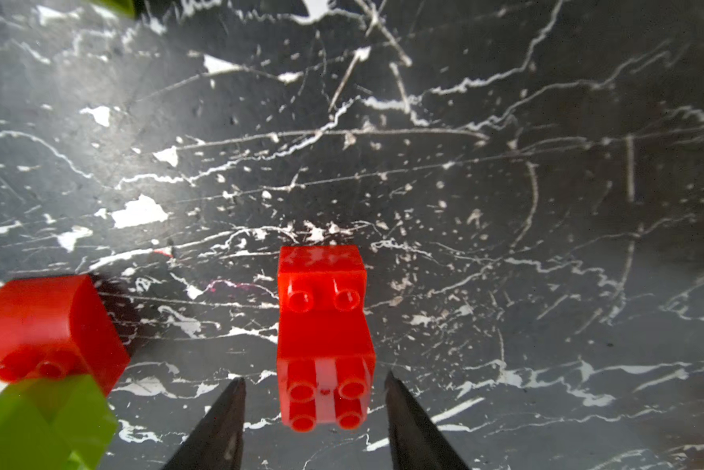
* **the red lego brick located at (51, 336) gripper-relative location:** 0.099m left, 0.015m up, 0.010m forward
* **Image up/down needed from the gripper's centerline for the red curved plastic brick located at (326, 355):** Up
